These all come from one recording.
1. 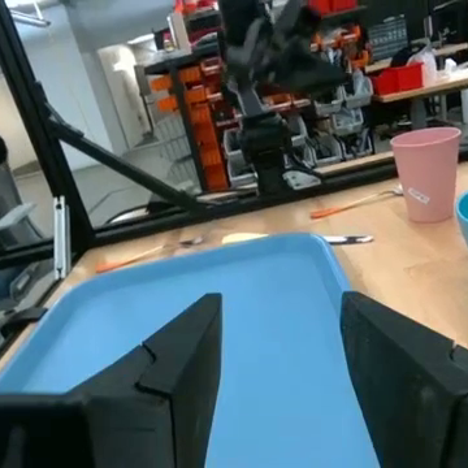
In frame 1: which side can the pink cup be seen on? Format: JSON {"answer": "right"}
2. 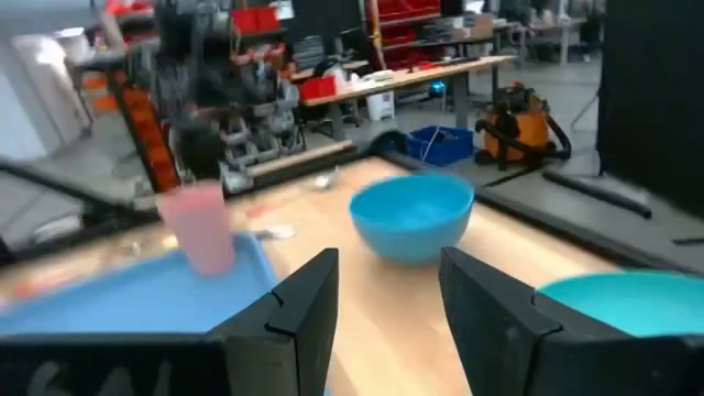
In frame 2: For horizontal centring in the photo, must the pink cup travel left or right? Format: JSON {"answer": "right"}
